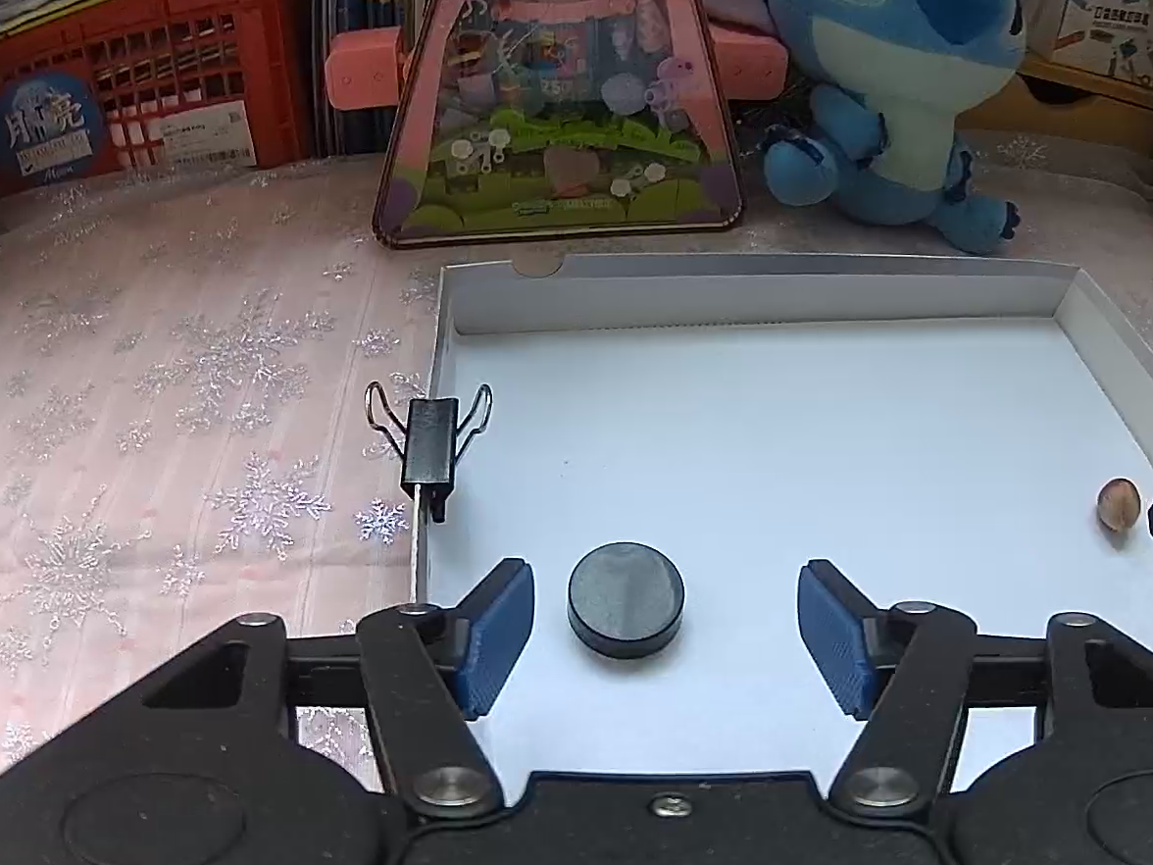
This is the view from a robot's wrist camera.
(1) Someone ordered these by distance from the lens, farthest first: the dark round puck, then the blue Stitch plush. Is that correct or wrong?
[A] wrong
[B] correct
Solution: A
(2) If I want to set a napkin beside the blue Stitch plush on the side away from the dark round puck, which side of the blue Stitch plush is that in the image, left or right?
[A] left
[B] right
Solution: B
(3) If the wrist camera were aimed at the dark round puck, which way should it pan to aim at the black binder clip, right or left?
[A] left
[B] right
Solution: A
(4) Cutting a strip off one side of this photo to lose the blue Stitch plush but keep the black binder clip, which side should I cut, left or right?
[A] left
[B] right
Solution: B
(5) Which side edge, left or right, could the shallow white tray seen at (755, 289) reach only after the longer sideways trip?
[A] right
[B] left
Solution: B
